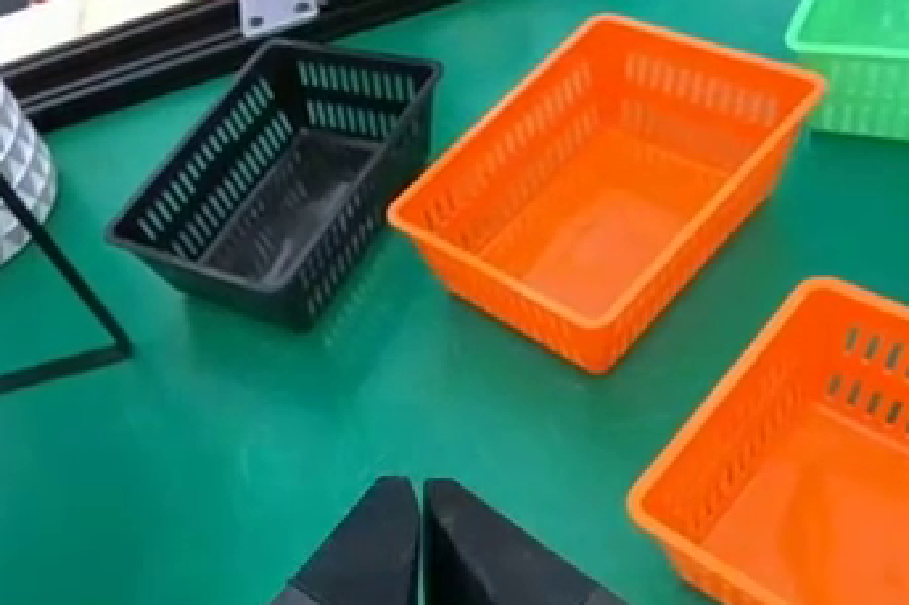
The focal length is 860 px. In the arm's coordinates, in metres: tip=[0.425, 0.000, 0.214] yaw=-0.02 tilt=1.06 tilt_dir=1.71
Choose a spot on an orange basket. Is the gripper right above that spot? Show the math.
Orange basket: at (572, 212)
Going straight down, the gripper lands: below the picture
Gap right in the picture ≈ 0.049 m
Gap up in the picture ≈ 0.267 m
Picture right, in the arm's axes = (cos(yaw), sin(yaw)) = (cos(-0.02), sin(-0.02)) = (1.000, -0.020)
Picture up, in the arm's axes = (-sin(yaw), cos(yaw)) = (0.020, 1.000)
Move = gap right · picture right + gap up · picture up = 0.049 · (1.000, -0.020) + 0.267 · (0.020, 1.000) = (0.054, 0.266) m
New position = tip + move = (0.425, 0.000) + (0.054, 0.266) = (0.479, 0.266) m
Length of the move = √(0.054² + 0.266²) = 0.271 m
Lined up (within 0.02 m)? 0.271 ≥ 0.02, so no
